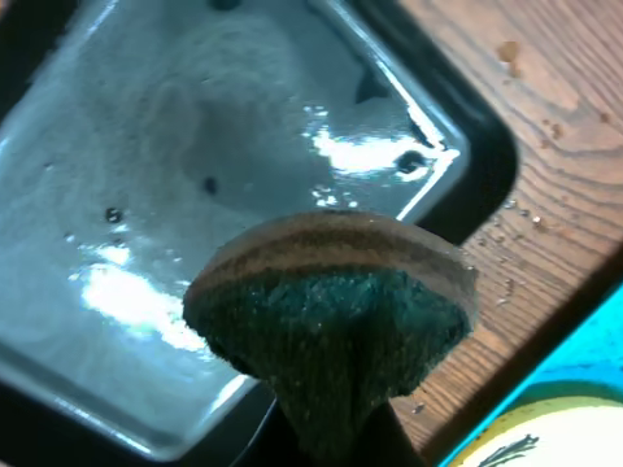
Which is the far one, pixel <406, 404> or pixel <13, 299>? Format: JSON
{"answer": "pixel <406, 404>"}
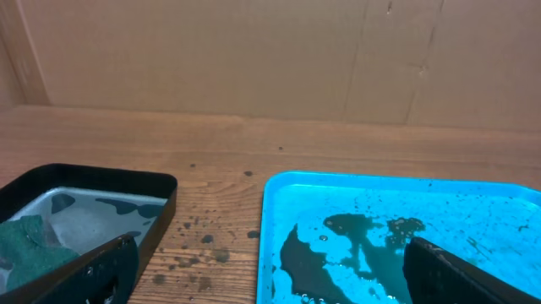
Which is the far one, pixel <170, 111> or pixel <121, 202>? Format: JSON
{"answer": "pixel <170, 111>"}
